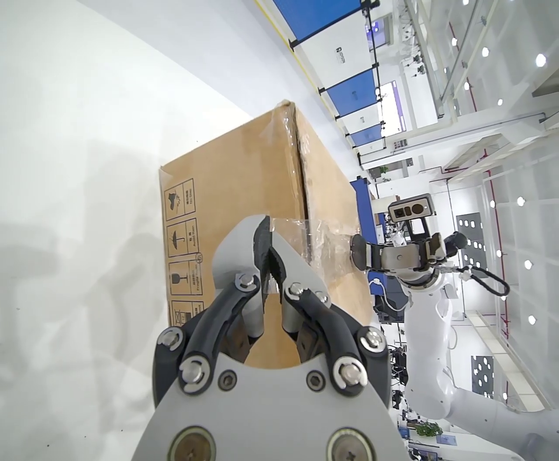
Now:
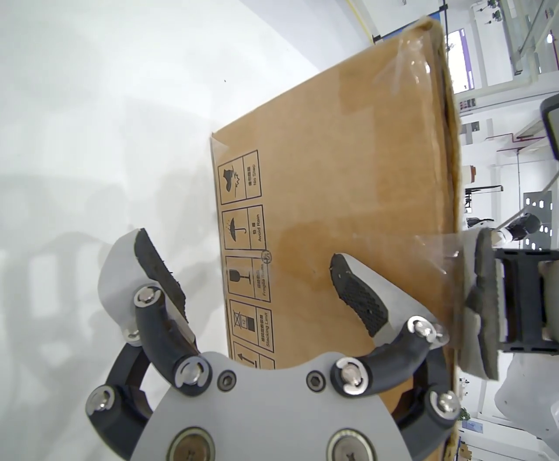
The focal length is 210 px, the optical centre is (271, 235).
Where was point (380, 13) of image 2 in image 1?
[324, 69]
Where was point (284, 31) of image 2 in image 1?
[242, 83]
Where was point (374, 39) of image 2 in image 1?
[319, 90]
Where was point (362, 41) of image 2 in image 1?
[310, 92]
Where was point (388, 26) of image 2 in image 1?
[330, 80]
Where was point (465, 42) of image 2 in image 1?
[397, 91]
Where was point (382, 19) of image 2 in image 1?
[325, 74]
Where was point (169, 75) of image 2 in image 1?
[139, 119]
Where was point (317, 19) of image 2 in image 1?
[271, 73]
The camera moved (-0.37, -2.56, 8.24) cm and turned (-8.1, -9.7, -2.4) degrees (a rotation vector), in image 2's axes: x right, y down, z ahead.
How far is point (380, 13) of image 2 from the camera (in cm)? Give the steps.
Same point in image 1: (324, 69)
Lens distortion: too large to triangulate
Estimated depth ~ 283.9 cm
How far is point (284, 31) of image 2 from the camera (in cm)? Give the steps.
Same point in image 1: (242, 83)
Lens distortion: too large to triangulate
Estimated depth ~ 141.0 cm
